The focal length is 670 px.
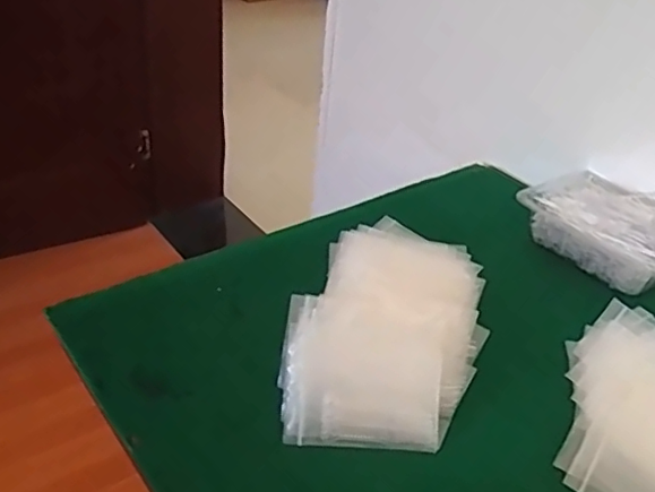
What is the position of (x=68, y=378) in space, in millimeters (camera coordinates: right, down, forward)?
(-592, 304, 1468)

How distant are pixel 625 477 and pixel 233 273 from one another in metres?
0.38

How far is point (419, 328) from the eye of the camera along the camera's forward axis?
56.5cm

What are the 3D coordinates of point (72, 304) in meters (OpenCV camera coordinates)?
(-0.243, 0.057, 0.617)

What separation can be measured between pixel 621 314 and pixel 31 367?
128.7cm

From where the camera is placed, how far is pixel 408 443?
0.53 m

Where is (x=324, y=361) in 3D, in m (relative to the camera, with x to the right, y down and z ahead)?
(-0.004, 0.094, 0.537)

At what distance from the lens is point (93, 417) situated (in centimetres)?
138.7

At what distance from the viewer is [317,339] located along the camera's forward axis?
549 mm

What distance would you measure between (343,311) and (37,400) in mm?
1094

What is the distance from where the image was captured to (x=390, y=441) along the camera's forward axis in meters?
0.52

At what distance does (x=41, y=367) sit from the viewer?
1.48m

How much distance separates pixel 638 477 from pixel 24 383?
131.5 centimetres

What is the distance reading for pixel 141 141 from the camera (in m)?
1.99

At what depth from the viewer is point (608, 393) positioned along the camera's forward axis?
0.56 metres

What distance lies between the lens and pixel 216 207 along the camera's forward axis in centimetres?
218.3

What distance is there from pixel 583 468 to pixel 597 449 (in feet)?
0.07
